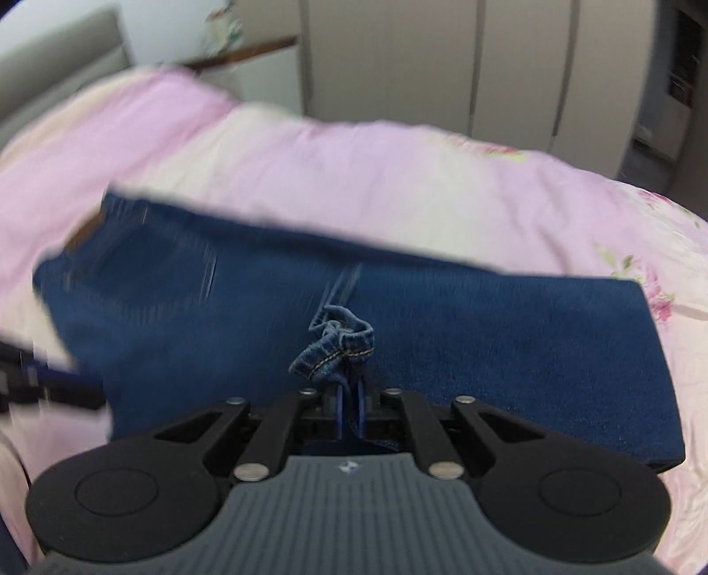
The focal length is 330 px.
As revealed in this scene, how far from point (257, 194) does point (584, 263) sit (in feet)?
1.512

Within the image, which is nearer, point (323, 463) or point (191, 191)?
point (323, 463)

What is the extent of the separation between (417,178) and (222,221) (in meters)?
0.285

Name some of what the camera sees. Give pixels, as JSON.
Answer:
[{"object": "bunched leg hems", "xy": [339, 350]}, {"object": "jeans", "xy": [487, 345]}]

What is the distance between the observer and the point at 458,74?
3.986 ft

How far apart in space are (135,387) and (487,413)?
0.275m

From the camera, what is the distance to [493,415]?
8.1cm

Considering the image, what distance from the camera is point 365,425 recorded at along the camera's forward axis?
9.3cm

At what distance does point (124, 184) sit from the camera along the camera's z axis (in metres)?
0.493

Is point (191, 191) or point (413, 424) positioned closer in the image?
point (413, 424)

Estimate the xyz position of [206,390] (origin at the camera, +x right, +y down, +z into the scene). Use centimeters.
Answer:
(-11.6, 7.5, 24.6)

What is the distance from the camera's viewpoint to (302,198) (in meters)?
0.444

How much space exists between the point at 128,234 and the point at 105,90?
63.2 cm

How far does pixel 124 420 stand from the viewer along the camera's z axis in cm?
21.7

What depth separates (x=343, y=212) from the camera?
0.417 metres

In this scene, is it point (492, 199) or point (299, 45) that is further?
point (299, 45)

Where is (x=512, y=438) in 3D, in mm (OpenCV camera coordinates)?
(42, 36, 72)

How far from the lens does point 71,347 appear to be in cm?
25.0
